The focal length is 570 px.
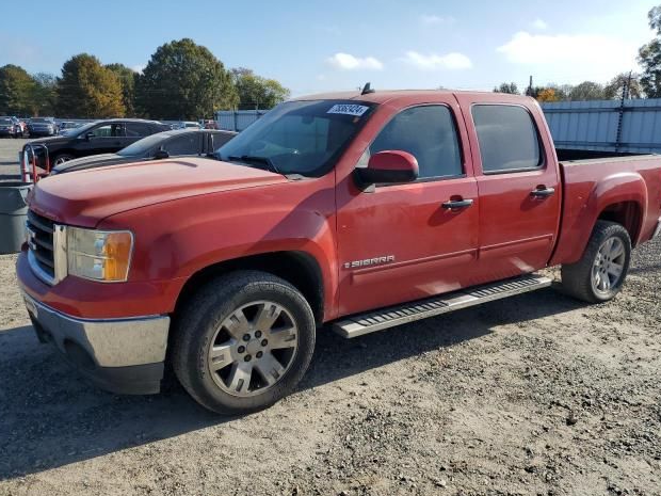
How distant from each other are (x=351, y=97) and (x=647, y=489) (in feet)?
9.93

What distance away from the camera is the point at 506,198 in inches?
173

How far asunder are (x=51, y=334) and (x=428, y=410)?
2268 millimetres

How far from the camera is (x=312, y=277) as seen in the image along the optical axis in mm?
3586

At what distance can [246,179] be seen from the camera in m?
3.41

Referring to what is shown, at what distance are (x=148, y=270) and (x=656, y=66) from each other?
5626 centimetres

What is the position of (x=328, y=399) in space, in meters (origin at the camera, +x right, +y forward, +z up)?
(-0.01, 3.66, -0.98)

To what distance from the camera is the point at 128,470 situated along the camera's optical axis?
9.49ft

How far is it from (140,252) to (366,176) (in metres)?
1.47

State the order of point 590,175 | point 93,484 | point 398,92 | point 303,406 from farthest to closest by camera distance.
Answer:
point 590,175, point 398,92, point 303,406, point 93,484

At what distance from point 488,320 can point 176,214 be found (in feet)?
10.4

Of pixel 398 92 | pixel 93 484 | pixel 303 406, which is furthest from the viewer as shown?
pixel 398 92

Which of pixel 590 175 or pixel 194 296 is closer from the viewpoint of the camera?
pixel 194 296

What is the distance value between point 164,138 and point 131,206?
7592 millimetres

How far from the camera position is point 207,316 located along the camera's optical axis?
3.10m

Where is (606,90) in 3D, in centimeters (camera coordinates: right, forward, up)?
(2884, 5937, 1651)

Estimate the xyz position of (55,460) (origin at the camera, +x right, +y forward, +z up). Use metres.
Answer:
(-1.43, 2.96, -1.11)

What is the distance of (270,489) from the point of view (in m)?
2.76

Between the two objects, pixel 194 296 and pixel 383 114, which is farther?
pixel 383 114

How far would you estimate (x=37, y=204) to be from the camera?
11.1 feet

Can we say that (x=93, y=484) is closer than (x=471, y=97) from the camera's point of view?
Yes

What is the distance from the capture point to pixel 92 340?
293 centimetres

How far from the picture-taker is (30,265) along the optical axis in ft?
11.5
